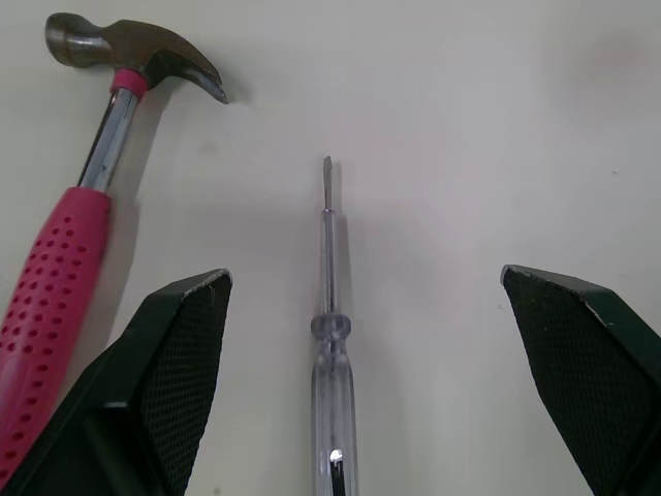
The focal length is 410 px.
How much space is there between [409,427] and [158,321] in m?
0.091

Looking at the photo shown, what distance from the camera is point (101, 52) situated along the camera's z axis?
0.162 meters

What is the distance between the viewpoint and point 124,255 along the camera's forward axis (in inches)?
5.61

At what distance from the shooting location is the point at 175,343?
0.068m

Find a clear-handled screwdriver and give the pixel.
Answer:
(333, 363)

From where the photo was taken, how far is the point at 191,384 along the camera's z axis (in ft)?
0.240

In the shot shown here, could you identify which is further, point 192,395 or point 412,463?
point 412,463

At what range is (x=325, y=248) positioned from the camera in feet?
0.481

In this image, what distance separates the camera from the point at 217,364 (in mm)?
90

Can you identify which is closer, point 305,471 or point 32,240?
point 305,471

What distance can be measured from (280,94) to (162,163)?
56 mm

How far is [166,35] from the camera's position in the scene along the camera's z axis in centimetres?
16.2

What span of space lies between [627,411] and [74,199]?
16.0 cm

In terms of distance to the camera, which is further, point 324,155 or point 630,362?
point 324,155

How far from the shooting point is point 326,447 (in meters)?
0.122

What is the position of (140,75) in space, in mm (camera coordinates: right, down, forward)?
(-77, -69, 160)

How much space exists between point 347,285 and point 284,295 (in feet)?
0.073

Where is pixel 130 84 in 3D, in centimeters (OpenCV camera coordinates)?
(-8.0, -6.5, 15.8)
